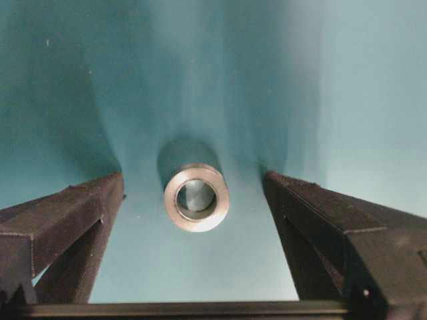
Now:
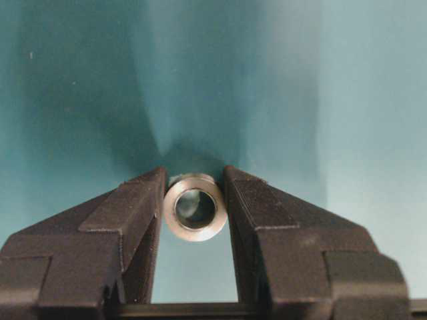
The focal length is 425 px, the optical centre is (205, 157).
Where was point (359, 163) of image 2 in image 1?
[361, 157]
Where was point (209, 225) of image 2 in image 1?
[211, 215]
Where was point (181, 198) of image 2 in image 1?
[182, 188]
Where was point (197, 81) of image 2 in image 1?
[201, 70]
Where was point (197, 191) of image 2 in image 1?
[197, 181]
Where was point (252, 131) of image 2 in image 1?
[255, 122]
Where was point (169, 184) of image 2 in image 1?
[169, 175]
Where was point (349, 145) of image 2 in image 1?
[352, 138]
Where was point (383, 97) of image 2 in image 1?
[387, 91]
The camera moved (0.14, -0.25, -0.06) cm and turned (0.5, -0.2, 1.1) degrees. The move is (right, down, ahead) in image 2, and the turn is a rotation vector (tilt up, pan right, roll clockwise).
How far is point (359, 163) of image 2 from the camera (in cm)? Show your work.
In image 1: (361, 157)
Lens distortion: small
Without the rotation = (361, 157) rotated by (-0.5, 0.2, -1.1) degrees = (363, 158)
Shift in y = 158 - 163 = -5 px, too small to triangulate
Depth ≈ 17.2 cm
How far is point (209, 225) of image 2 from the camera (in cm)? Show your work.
In image 1: (211, 215)
Lens distortion: small
Without the rotation = (211, 215) rotated by (-0.5, 0.2, -1.1) degrees = (214, 219)
Shift in y = 219 - 225 = -6 px, too small to triangulate
Depth ≈ 16.2 cm
